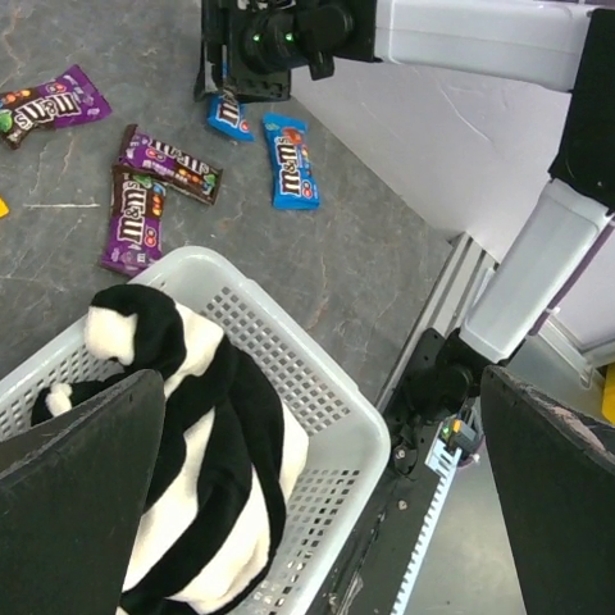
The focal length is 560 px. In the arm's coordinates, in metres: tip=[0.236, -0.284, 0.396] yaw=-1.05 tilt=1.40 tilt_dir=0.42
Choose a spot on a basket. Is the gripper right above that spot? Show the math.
Basket: at (195, 276)
Spot straight below the gripper: (92, 529)
Error right in the picture ~ 0.037 m
Error up in the picture ~ 0.200 m
Picture right, in the arm's axes = (cos(yaw), sin(yaw)) = (cos(-1.05), sin(-1.05)) = (0.498, -0.867)
Picture up, in the arm's axes = (-sin(yaw), cos(yaw)) = (0.867, 0.498)
Move = error right * picture right + error up * picture up = 0.037 * (0.498, -0.867) + 0.200 * (0.867, 0.498) = (0.192, 0.068) m
Target = tip + move = (0.236, -0.284) + (0.192, 0.068) = (0.428, -0.216) m
Distance to move = sqrt(0.192**2 + 0.068**2) = 0.204 m
Lined up (within 0.02 m)? 0.204 >= 0.02, so no
